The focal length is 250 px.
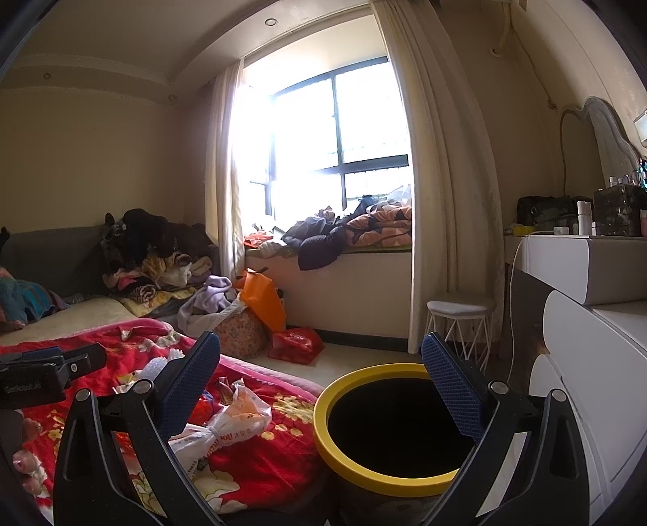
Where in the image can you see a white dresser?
(586, 324)

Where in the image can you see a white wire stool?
[461, 320]

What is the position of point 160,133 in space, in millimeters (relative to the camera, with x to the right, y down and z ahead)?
(-1863, -1520, 2106)

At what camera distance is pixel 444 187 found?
3.741 ft

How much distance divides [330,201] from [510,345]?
6.291 feet

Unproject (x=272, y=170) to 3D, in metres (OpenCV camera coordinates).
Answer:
(-0.555, -1.066, 2.592)

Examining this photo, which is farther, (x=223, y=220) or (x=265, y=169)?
(x=265, y=169)

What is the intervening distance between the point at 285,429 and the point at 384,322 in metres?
1.309

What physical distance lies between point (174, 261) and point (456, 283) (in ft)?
6.138

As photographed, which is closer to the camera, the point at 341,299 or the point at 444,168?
the point at 444,168

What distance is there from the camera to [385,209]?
4.802ft

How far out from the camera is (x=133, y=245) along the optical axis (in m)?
1.408

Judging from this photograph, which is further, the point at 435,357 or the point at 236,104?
the point at 236,104

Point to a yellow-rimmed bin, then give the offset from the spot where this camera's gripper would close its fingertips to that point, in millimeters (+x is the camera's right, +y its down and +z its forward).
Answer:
(388, 429), offset (120, 262, 241)

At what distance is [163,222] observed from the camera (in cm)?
157.3

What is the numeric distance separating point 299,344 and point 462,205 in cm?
124.9

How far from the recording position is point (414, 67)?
1052 millimetres

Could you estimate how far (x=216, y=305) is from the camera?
4.812ft

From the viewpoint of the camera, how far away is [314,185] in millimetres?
2381

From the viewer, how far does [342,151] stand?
7.299ft
